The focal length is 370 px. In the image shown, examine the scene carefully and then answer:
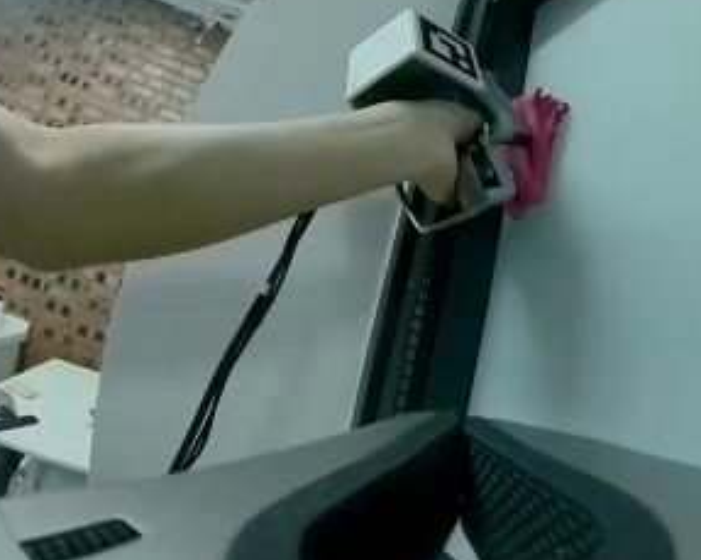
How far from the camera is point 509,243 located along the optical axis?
36.4 cm

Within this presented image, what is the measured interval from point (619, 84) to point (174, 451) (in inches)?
22.32

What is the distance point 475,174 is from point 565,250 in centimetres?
11.2

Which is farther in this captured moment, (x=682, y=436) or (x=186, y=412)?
(x=186, y=412)

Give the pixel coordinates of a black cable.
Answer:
(235, 348)

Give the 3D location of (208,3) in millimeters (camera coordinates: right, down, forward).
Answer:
(-798, -1327, 1591)

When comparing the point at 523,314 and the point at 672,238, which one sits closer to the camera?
the point at 672,238

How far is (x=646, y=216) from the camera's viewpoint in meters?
0.204

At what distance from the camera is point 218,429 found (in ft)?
1.271

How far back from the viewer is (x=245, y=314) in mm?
400

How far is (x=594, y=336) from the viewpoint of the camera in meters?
0.231

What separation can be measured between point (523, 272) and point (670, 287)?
0.517ft

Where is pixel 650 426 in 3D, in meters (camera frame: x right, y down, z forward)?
(0.174, 0.098, 0.171)

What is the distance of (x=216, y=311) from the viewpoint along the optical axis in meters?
0.395

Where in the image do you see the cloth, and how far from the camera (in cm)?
[541, 150], 31.8 cm

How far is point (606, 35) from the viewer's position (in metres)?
0.270

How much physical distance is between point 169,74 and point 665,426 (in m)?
2.071

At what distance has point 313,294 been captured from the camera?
420 millimetres

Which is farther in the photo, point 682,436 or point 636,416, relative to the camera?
point 636,416
